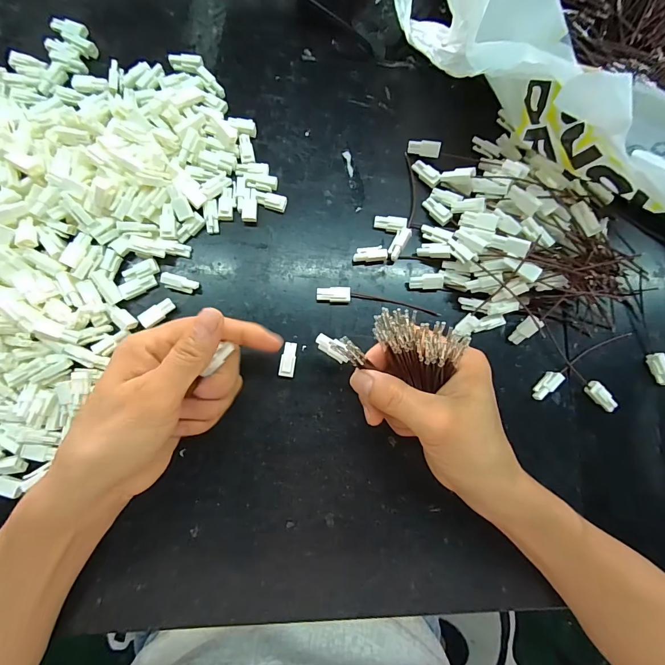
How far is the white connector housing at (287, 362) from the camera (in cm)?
27.1
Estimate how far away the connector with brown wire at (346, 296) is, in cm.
28.1
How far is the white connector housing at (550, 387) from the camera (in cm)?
27.9
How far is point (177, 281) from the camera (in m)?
0.266
